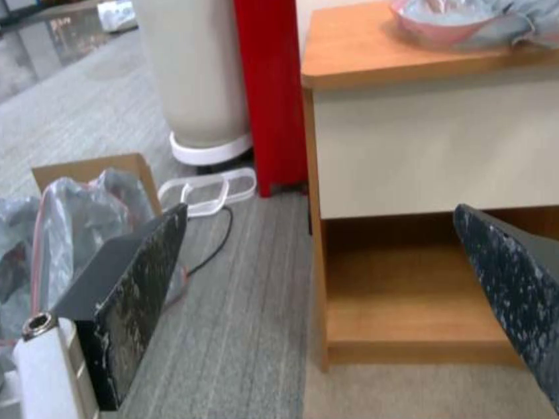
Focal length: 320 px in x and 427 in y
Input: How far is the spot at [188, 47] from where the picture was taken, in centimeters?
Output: 95.0 cm.
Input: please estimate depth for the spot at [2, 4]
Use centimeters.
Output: It's 448.1 cm away.
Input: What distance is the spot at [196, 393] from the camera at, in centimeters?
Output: Somewhere near 62.5 cm.
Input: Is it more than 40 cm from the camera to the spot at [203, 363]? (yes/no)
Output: yes
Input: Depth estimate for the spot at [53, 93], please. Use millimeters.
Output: It's 2288 mm away.
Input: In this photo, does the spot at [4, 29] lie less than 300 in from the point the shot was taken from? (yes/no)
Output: yes
